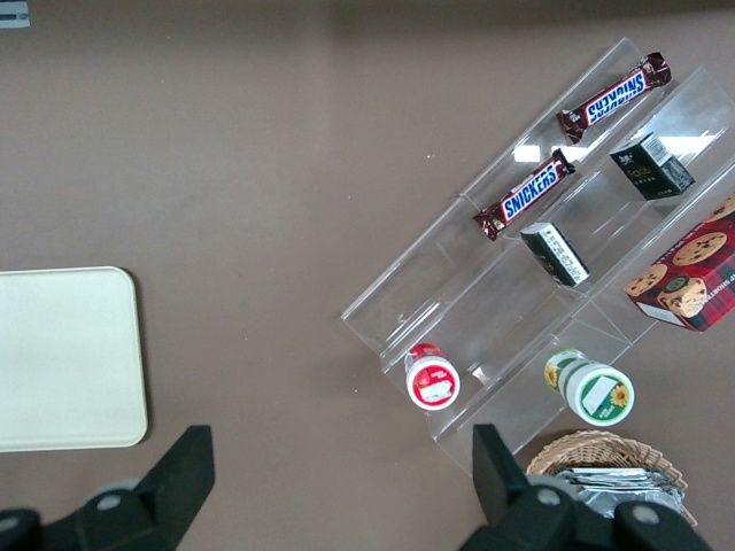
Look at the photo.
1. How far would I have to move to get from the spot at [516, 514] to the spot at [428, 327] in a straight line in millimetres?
510
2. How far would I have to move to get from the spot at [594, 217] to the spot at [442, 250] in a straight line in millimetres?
200
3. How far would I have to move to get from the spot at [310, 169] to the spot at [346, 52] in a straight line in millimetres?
154
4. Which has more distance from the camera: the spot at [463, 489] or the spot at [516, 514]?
spot at [463, 489]
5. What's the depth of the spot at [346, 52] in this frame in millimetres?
582
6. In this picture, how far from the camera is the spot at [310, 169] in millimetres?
596
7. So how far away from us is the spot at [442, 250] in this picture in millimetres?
605
